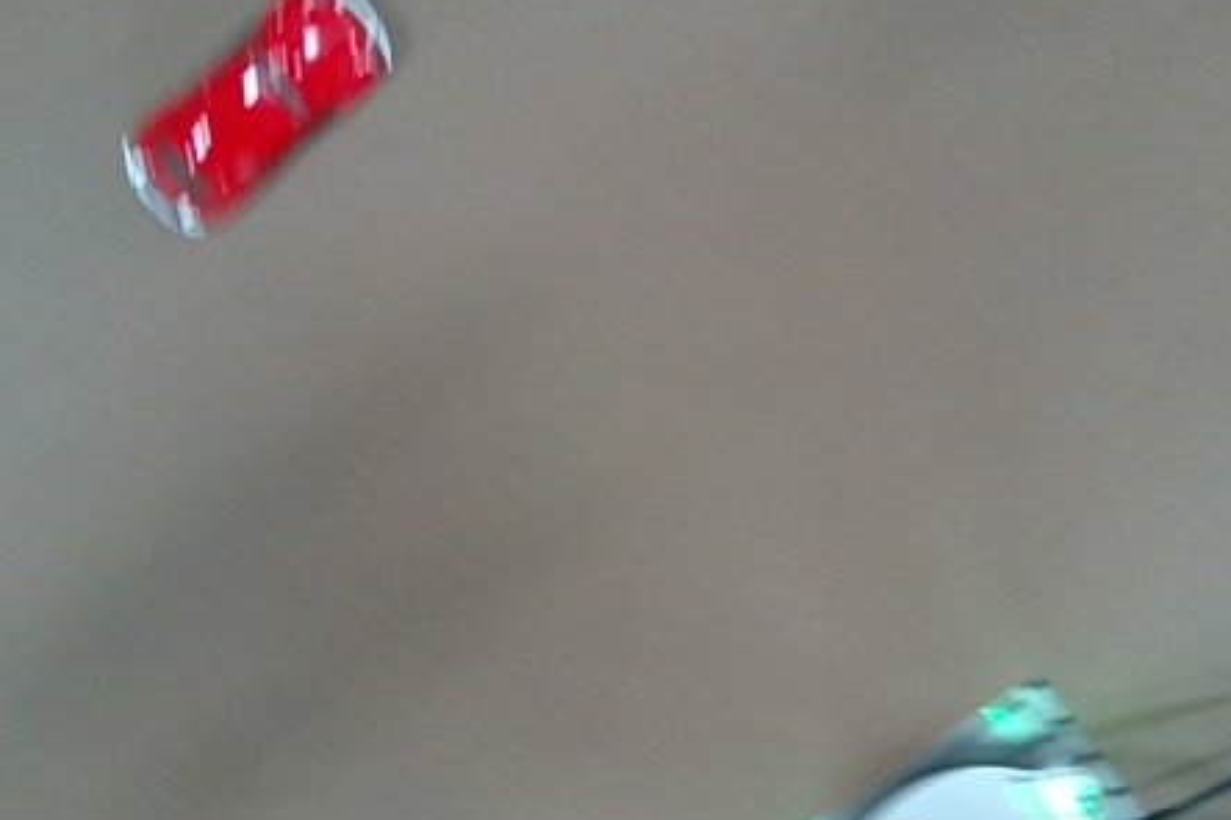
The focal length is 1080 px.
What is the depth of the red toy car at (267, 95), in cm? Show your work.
Actual size ~ 12.5 cm
Endpoints: (147, 206), (368, 4)
Apparent size = sqrt((368 - 147)**2 + (206 - 4)**2) = 299 px
Distance from the camera = focal length * actual size / apparent size = 1080 * 12.5 / 299 = 45.2 cm
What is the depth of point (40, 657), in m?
0.52
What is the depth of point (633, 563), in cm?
55.6
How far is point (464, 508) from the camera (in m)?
0.53
